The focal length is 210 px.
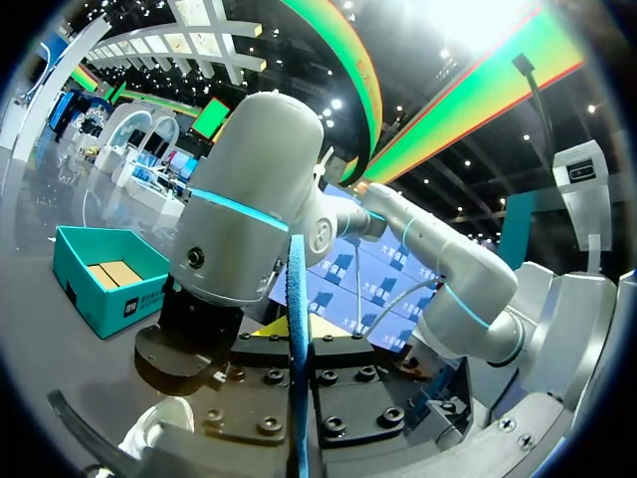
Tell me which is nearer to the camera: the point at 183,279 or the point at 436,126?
the point at 183,279

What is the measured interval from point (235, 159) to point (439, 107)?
482.6 cm

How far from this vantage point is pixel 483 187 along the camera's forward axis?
453.0cm

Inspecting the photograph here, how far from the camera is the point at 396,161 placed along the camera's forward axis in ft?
17.534

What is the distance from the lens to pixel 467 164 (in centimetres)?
433.6

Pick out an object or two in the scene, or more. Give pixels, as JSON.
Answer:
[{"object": "insole", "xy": [297, 298]}]

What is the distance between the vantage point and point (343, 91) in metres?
3.813

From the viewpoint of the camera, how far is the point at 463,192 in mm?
5338

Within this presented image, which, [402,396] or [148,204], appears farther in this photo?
[148,204]

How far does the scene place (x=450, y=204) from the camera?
245.95 inches

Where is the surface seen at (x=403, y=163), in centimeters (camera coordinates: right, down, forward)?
(259.7, -203.4, 518.8)

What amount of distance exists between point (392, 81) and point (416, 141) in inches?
63.06

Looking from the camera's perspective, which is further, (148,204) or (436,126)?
(148,204)

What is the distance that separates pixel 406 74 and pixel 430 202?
4895 mm

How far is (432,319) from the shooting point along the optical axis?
287 mm

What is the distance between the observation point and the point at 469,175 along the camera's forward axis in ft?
15.079

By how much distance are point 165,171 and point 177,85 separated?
458.5cm

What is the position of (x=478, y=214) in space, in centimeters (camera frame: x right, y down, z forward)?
(583.8, -78.5, 556.0)
